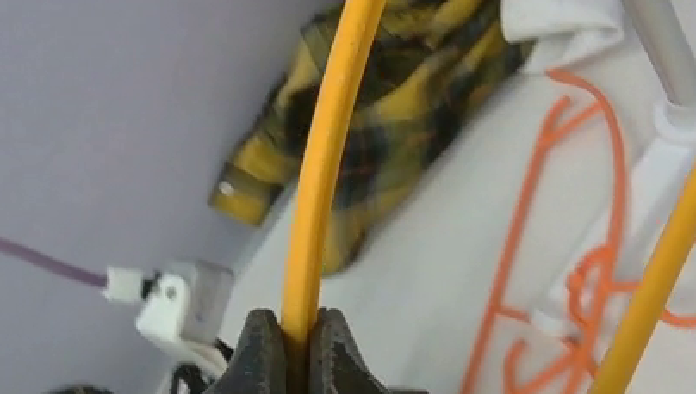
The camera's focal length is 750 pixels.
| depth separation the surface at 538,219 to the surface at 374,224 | 9.5 centimetres. |
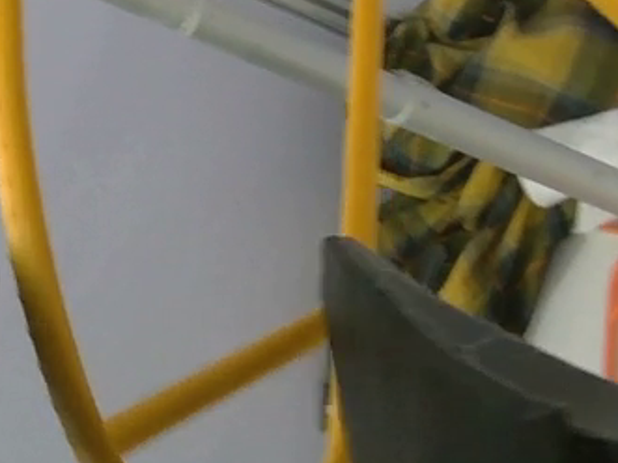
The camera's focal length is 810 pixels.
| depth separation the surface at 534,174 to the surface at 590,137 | 17.2 centimetres. |
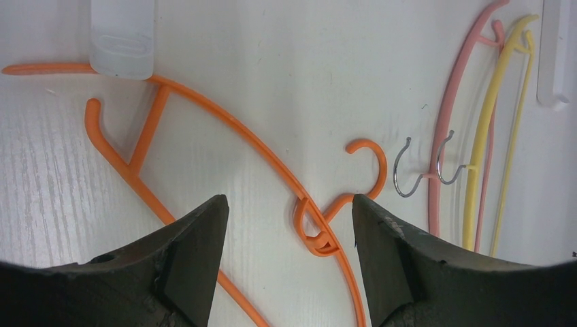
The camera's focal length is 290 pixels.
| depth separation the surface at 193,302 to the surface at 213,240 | 2.5 centimetres. |
